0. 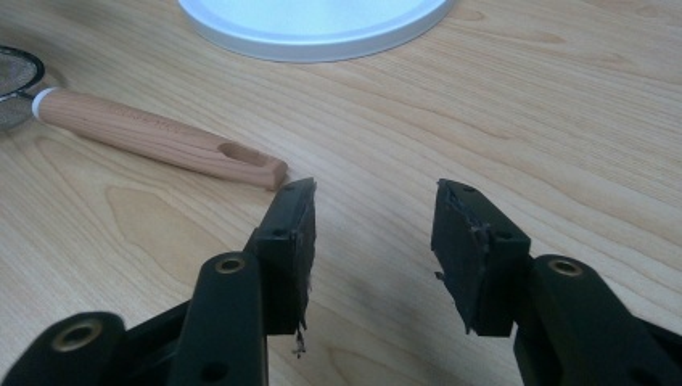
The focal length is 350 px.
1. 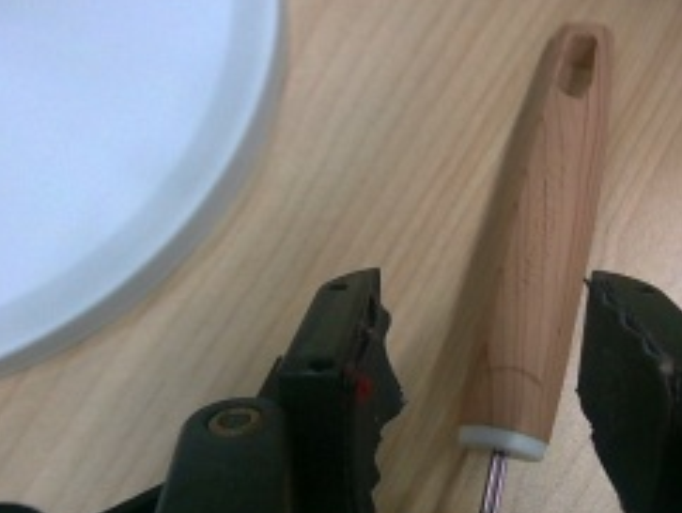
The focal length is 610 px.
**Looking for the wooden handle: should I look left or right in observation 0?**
left

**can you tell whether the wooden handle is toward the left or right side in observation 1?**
right

